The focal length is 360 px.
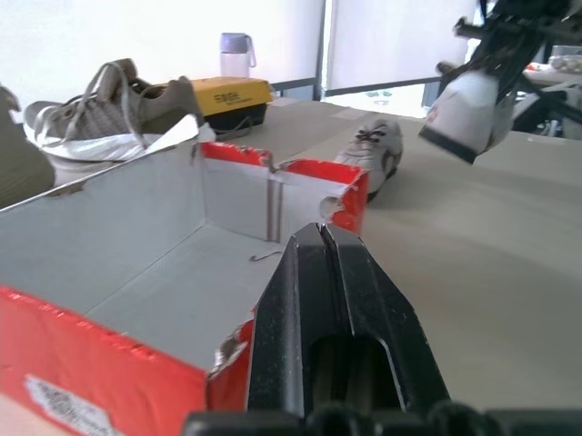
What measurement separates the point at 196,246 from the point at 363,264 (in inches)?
9.16

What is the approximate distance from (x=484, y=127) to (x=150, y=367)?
0.946 ft

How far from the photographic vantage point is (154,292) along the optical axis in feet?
0.781

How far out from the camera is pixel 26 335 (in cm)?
13.2

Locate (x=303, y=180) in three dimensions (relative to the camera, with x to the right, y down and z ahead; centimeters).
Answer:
(1.1, -2.9, 26.6)

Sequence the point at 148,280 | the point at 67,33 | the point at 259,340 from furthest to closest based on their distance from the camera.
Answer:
the point at 67,33
the point at 148,280
the point at 259,340

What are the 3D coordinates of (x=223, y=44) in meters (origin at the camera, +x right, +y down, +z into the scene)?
(-0.124, -0.339, 0.685)

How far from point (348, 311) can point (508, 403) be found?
17.0 cm

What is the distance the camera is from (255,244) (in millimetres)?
291

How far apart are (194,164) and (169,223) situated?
0.052 meters

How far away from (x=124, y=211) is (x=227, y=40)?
56.1cm

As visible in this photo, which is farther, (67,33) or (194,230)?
(67,33)

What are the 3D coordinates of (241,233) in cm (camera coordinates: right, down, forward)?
(-3.9, 1.3, 30.4)

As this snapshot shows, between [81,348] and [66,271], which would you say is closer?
[81,348]

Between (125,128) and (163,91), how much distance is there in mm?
66

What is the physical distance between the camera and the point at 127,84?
41.7 cm

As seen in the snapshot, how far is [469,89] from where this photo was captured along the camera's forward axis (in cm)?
27.6

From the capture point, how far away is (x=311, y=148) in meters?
0.526

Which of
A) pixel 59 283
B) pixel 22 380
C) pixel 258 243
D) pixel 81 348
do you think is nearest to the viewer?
pixel 81 348

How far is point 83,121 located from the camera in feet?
1.371

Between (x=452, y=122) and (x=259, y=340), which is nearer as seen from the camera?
(x=259, y=340)

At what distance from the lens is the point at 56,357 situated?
129 millimetres

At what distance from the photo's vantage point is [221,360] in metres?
0.106
